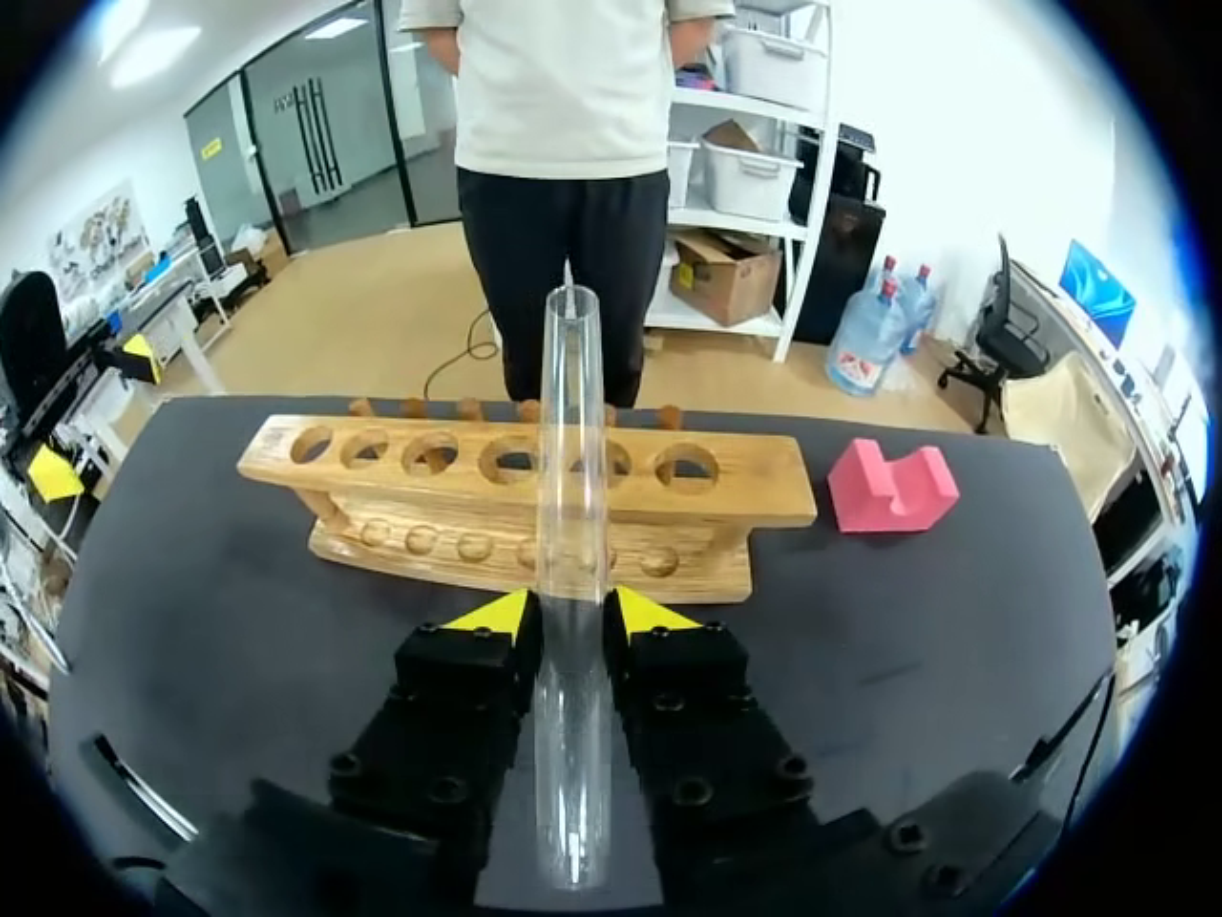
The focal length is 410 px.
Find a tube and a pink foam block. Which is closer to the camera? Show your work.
Tube: pixel (569, 688), depth ≈ 9.1 cm
Pink foam block: pixel (881, 495), depth ≈ 17.4 cm
Comparison: 9.1 < 17.4
Answer: tube
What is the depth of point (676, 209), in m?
1.08
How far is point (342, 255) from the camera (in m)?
2.61
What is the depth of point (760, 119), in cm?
109.7
